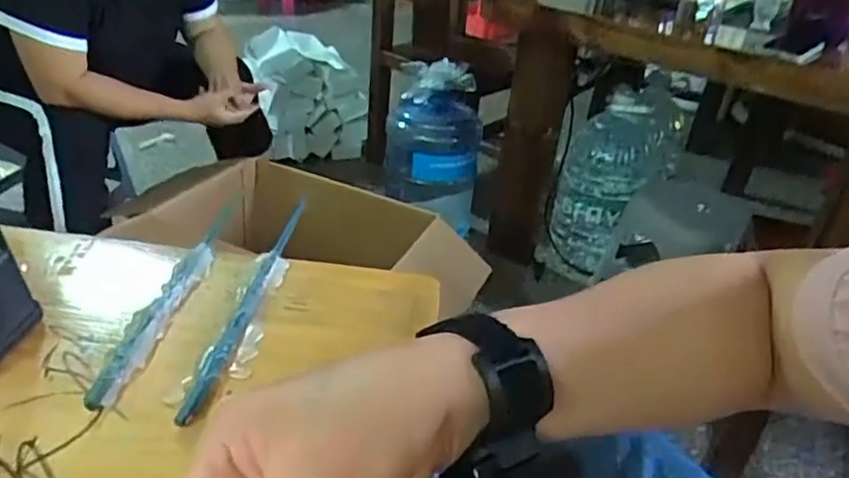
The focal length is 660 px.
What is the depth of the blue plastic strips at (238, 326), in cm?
40.8
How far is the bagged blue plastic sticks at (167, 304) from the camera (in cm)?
40.1
